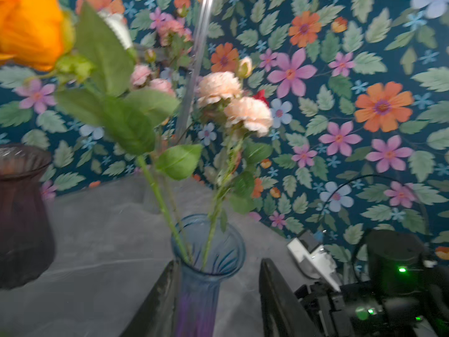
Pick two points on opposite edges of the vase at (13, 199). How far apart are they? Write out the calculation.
Real span ≈ 22.7 cm
Opposite edges: (6, 145), (24, 284)
Span in the image = sqrt((24 - 6)^2 + (284 - 145)^2) = 140 px
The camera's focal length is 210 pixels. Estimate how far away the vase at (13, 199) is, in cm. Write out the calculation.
Distance from the camera = focal length * real span / span in the image = 210 * 22.7 / 140 = 34.0 cm
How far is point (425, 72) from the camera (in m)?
0.49
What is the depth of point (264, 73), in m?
0.70
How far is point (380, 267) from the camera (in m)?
0.28
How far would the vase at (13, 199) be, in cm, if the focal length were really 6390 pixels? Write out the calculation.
Distance from the camera = focal length * real span / span in the image = 6390 * 22.7 / 140 = 1036.1 cm
